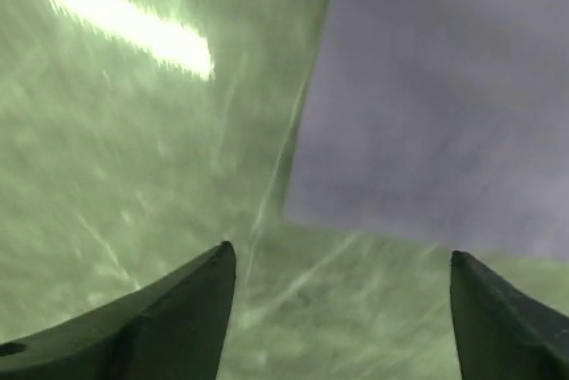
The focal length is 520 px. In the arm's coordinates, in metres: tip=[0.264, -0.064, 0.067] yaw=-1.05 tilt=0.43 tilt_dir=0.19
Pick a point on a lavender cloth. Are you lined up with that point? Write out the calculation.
Lavender cloth: pixel (551, 73)
Where the gripper would land: (325, 174)
Gap right in the image ≈ 0.084 m
Gap up in the image ≈ 0.038 m
Image right, in the arm's axes = (cos(yaw), sin(yaw)) = (cos(-1.05), sin(-1.05)) = (0.498, -0.867)
Image up, in the arm's axes = (-sin(yaw), cos(yaw)) = (0.867, 0.498)
Move = gap right × image right + gap up × image up = 0.084 × (0.498, -0.867) + 0.038 × (0.867, 0.498) = (0.075, -0.054) m
Target = tip + move = (0.264, -0.064) + (0.075, -0.054) = (0.339, -0.118) m
Distance to move = √(0.075² + (-0.054)²) = 0.092 m
Lined up (within 0.02 m)? 0.092 ≥ 0.02, so no
